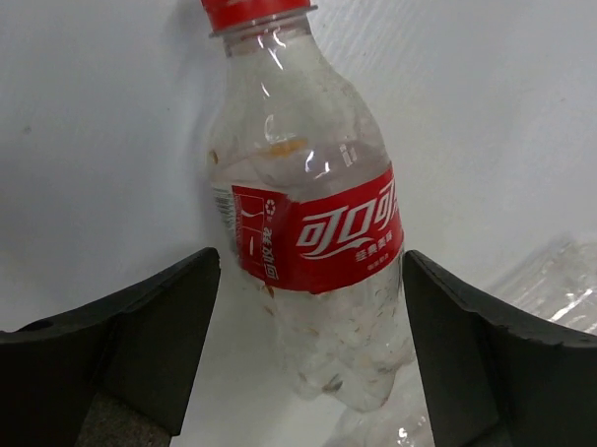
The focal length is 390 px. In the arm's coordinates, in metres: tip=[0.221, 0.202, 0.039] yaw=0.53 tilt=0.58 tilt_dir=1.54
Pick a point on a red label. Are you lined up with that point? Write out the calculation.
Red label: pixel (320, 245)
Going straight down, the gripper lands at: (308, 257)
Offset right in the picture ≈ -0.006 m (as if seen from straight overhead; perspective puts the point's pixel right of the landing spot)
Offset up in the picture ≈ 0.023 m
Picture right, in the arm's axes = (cos(yaw), sin(yaw)) = (cos(0.53), sin(0.53)) = (0.863, 0.506)
Picture up, in the arm's axes = (-sin(yaw), cos(yaw)) = (-0.506, 0.863)
Move = offset right × picture right + offset up × picture up = -0.006 × (0.863, 0.506) + 0.023 × (-0.506, 0.863) = (-0.017, 0.017) m
Target = tip + move = (0.221, 0.202) + (-0.017, 0.017) = (0.204, 0.219) m
Length of the move = √((-0.017)² + 0.017²) = 0.024 m
Lined up (within 0.02 m)? 0.024 ≥ 0.02, so no
